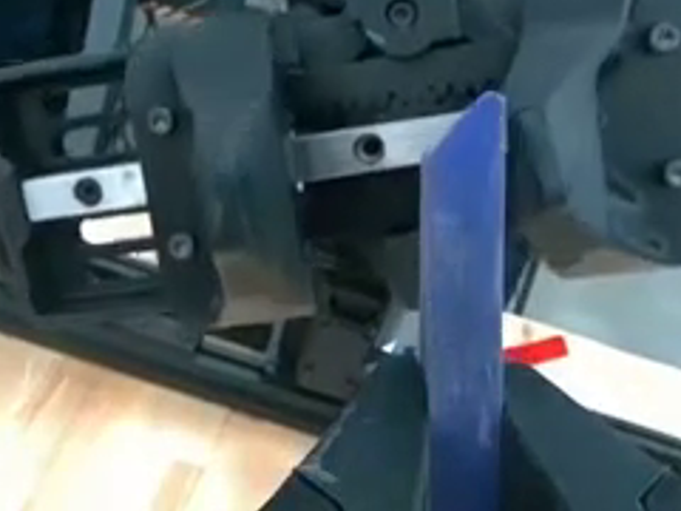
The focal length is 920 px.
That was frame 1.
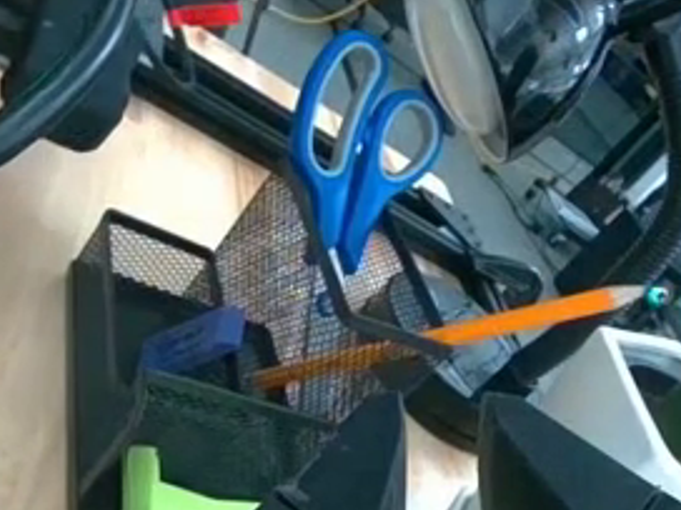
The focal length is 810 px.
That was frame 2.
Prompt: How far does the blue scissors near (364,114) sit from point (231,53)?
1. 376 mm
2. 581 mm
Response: 1. 376 mm

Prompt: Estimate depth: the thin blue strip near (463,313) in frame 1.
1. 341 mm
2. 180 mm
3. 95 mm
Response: 3. 95 mm

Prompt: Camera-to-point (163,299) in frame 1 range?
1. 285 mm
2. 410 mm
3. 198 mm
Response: 3. 198 mm

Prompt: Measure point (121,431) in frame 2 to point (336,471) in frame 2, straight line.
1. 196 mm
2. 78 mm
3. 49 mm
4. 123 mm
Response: 1. 196 mm

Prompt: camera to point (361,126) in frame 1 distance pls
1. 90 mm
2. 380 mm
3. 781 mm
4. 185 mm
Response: 4. 185 mm

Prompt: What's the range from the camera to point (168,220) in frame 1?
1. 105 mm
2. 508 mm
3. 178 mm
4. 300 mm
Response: 3. 178 mm

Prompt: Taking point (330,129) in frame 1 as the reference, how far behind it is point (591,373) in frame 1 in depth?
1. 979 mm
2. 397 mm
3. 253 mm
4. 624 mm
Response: 2. 397 mm

